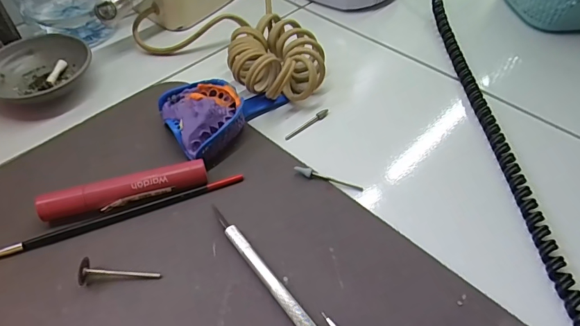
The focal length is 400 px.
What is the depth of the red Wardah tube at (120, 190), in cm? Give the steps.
Opposite edges: (36, 209), (206, 169)
Real span ~ 11.5 cm
Span in the image = sqrt((206 - 36)**2 + (209 - 169)**2) = 175 px
Depth = focal length * real span / span in the image = 400 * 11.5 / 175 = 26.3 cm
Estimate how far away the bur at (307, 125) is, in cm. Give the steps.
Opposite edges: (285, 136), (328, 110)
Real span ~ 4.0 cm
Span in the image = sqrt((328 - 285)**2 + (136 - 110)**2) = 50 px
Depth = focal length * real span / span in the image = 400 * 4.0 / 50 = 32.0 cm
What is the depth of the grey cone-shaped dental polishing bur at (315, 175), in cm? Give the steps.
Opposite edges: (294, 166), (361, 191)
Real span ~ 4.9 cm
Span in the image = sqrt((361 - 294)**2 + (191 - 166)**2) = 72 px
Depth = focal length * real span / span in the image = 400 * 4.9 / 72 = 27.2 cm
